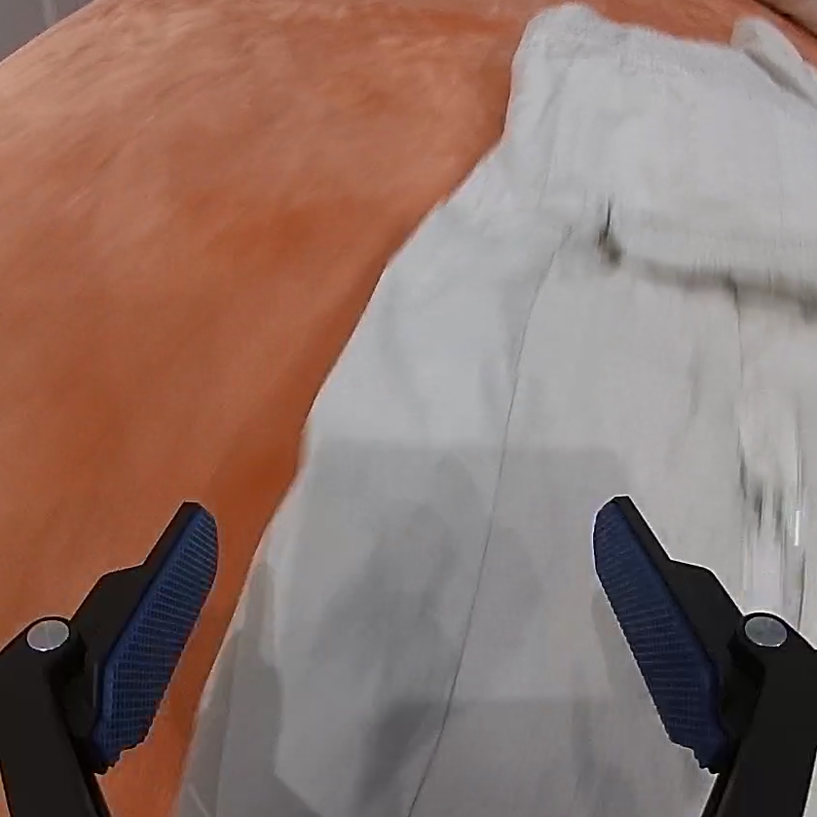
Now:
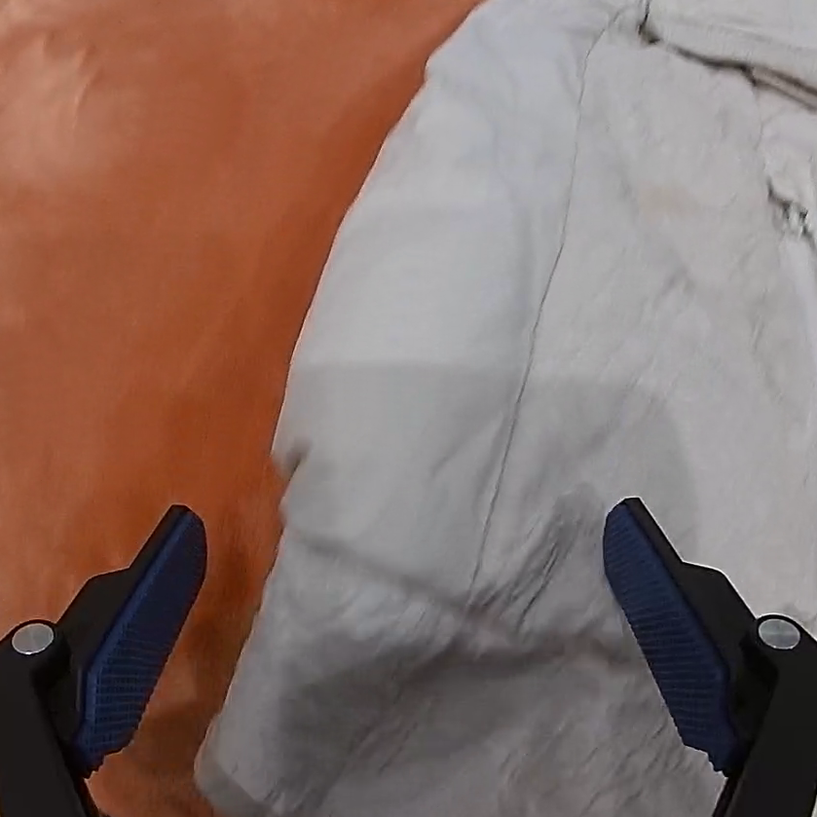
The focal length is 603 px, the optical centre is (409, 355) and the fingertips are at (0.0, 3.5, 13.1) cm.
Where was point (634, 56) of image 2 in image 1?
[591, 295]
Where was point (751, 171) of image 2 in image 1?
[724, 459]
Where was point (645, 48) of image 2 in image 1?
[605, 274]
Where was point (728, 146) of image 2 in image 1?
[699, 424]
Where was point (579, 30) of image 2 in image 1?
[519, 278]
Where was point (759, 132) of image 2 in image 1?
[737, 383]
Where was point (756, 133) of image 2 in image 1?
[734, 386]
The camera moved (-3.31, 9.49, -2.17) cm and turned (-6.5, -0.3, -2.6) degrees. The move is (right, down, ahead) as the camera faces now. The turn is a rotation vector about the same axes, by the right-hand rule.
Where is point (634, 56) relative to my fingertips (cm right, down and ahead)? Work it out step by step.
Match in image 1: (591, 295)
Lens distortion: too large to triangulate
Estimated depth ~ 24.1 cm
Right of the camera ~ 10.4 cm
Down from the camera ~ -13.8 cm
From the fingertips = (right, down, depth) - fingertips = (10.4, -13.8, 24.1) - (0.0, 3.5, 13.1) = (10.4, -17.3, 11.0) cm
Between the fingers? no
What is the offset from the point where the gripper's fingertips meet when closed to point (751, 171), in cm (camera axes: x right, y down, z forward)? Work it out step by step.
Match in image 1: (724, 459)
Lens distortion: too large to triangulate
Estimated depth ~ 20.2 cm
Right of the camera ~ 13.5 cm
Down from the camera ~ -7.2 cm
From the fingertips = (right, down, depth) - fingertips = (13.5, -7.2, 20.2) - (0.0, 3.5, 13.1) = (13.5, -10.7, 7.1) cm
Between the fingers? no
